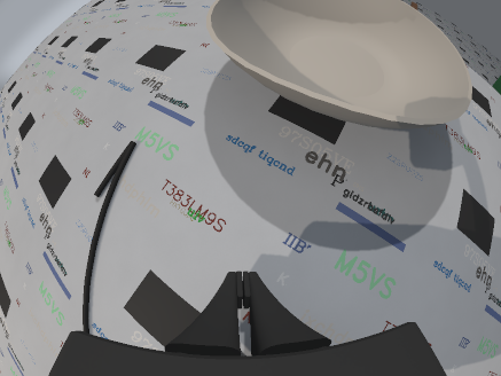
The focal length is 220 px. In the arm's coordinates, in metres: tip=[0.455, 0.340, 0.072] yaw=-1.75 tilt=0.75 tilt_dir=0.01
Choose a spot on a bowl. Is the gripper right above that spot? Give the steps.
Bowl: at (342, 51)
Spot straight below the gripper: (244, 276)
Gap right in the image: about 0.086 m
Gap up in the image: about 0.161 m
Image right, in the arm's axes = (cos(yaw), sin(yaw)) = (cos(-1.75), sin(-1.75)) = (-0.178, -0.984)
Image up, in the arm's axes = (-sin(yaw), cos(yaw)) = (0.984, -0.178)
Move = gap right * image right + gap up * image up = 0.086 * (-0.178, -0.984) + 0.161 * (0.984, -0.178) = (0.143, -0.113) m
New position = tip + move = (0.455, 0.340) + (0.143, -0.113) = (0.598, 0.227) m
Length of the move = sqrt(0.143^2 + (-0.113)^2) = 0.182 m
Lined up (within 0.02 m)? 0.182 >= 0.02, so no
